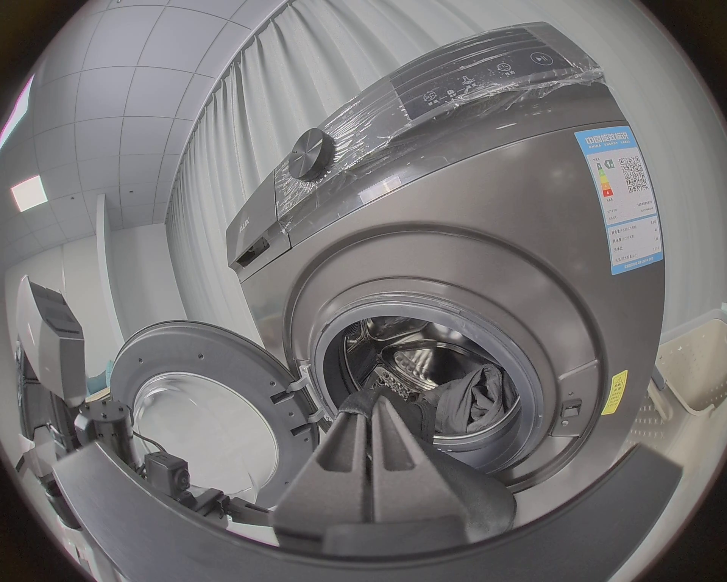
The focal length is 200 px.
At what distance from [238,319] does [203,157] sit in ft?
5.632

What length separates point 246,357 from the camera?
0.933 feet

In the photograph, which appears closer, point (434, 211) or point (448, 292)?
point (434, 211)

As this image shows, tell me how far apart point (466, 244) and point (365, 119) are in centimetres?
15.0

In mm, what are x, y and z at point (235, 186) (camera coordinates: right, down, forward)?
(-903, -729, 1125)

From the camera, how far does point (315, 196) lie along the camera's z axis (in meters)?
0.200

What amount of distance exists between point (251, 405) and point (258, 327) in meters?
0.157

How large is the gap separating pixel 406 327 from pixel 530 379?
39.6 cm

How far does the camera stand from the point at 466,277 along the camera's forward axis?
0.527 feet

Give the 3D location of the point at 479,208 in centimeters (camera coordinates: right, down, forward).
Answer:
(8.8, -6.3, 13.3)

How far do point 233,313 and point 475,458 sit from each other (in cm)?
192.6

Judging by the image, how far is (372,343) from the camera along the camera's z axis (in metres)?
0.624

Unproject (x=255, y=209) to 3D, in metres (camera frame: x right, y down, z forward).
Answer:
(-0.173, -0.129, 0.274)

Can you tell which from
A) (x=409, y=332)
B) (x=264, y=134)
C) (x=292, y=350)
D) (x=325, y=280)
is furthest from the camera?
(x=264, y=134)

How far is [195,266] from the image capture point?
6.619 feet

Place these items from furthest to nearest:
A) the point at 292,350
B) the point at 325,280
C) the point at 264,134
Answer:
the point at 264,134 → the point at 292,350 → the point at 325,280

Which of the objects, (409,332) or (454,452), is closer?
(454,452)

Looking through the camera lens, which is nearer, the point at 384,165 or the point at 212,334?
the point at 384,165

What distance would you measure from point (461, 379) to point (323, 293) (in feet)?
1.193

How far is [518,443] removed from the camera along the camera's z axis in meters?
0.160

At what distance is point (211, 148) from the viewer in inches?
50.15

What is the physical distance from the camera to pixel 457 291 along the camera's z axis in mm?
169

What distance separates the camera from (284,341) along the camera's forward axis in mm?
338
